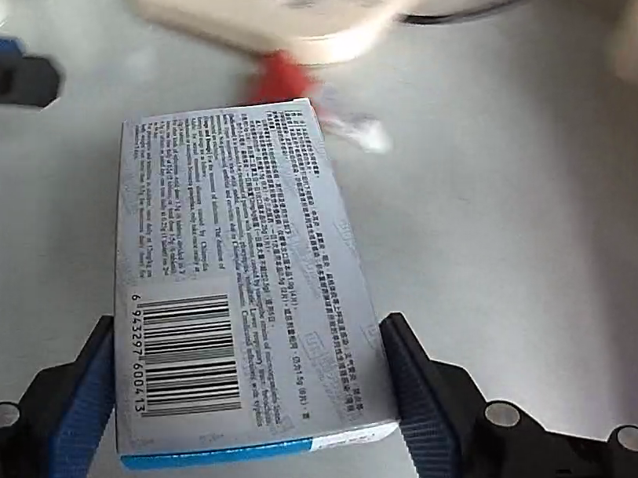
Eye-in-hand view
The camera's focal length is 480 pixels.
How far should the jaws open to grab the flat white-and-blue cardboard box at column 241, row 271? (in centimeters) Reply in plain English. Approximately 6.2 cm.
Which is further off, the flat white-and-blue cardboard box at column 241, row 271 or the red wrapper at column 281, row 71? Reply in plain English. The red wrapper is further.
